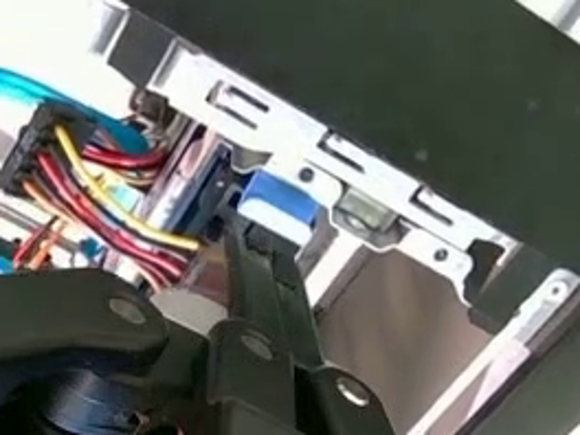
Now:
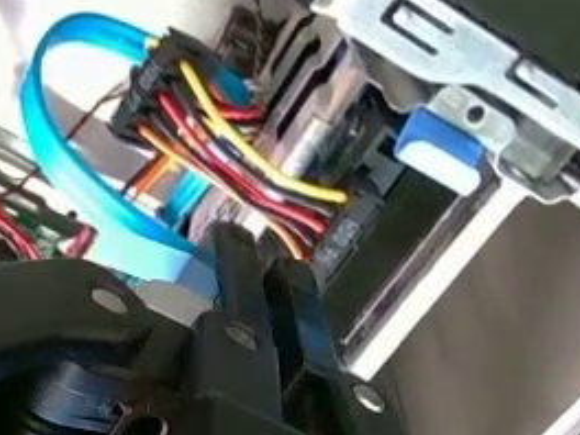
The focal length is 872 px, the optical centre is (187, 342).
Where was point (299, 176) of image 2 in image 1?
[161, 228]
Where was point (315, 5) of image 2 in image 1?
[150, 85]
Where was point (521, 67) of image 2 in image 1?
[331, 139]
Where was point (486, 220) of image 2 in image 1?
[330, 264]
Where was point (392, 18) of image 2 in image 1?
[215, 98]
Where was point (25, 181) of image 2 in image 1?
out of view
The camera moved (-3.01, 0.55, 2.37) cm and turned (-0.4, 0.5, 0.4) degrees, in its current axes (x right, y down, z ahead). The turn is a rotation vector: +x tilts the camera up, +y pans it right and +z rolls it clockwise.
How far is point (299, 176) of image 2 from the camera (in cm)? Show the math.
In image 1: (161, 228)
Lens distortion: small
Corrected for the turn = (161, 228) rotated by (0.4, -0.5, -0.4) degrees = (153, 222)
Parallax in x = 153 - 299 = -146 px
Pixels from centre = 153 - 187 = -34 px
Depth = (focal length * move right - pixels from centre * move ahead) / parallax = (872 * (-3.01) - (-34) * 2.37) / (-146) = (-2624.72 - (-80.58)) / (-146) = -2544.14 / (-146) = 17.4 cm
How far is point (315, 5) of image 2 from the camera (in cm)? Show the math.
In image 1: (150, 85)
Lens distortion: small
Corrected for the turn = (150, 85) rotated by (0.4, -0.5, -0.4) degrees = (140, 79)
Parallax in x = 140 - 315 = -175 px
Pixels from centre = 140 - 187 = -47 px
Depth = (focal length * move right - pixels from centre * move ahead) / parallax = (872 * (-3.01) - (-47) * 2.37) / (-175) = (-2624.72 - (-111.39)) / (-175) = -2513.33 / (-175) = 14.4 cm
